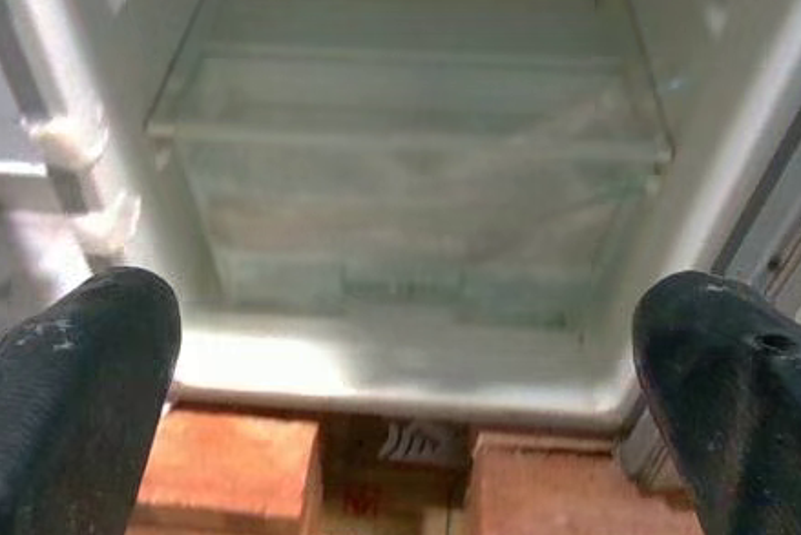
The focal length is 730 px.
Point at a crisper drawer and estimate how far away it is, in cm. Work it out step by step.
Location: (404, 199)
Edges: (201, 214), (612, 238)
Size in pixels = √((612 − 201)² + (238 − 214)²) = 412 px
Real size ≈ 33.8 cm
Distance = focal length × real size / size in pixels = 730 × 33.8 / 412 = 59.9 cm
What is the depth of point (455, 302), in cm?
67.5
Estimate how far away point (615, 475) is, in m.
0.644
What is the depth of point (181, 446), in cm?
66.5
